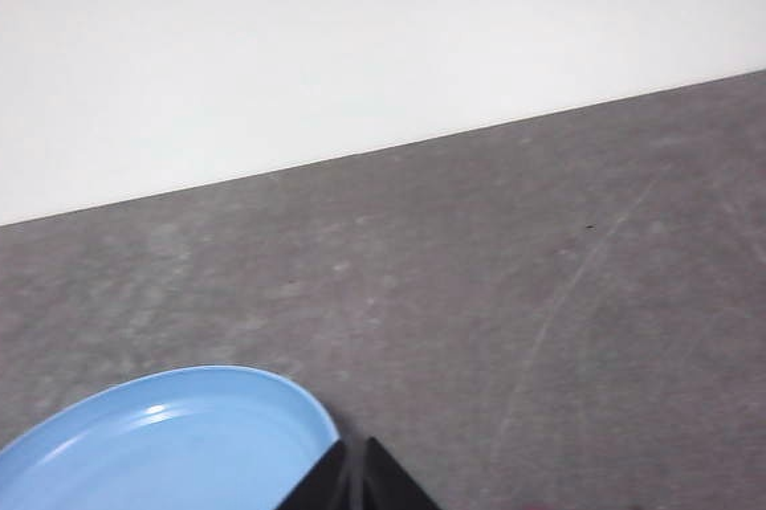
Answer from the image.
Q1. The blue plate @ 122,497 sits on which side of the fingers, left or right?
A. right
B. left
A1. B. left

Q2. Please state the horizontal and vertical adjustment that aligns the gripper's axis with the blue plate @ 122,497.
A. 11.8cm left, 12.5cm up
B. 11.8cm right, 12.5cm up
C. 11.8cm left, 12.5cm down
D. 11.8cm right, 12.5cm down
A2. C. 11.8cm left, 12.5cm down

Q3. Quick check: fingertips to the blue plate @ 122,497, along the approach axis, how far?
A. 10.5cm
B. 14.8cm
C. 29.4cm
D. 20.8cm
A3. B. 14.8cm

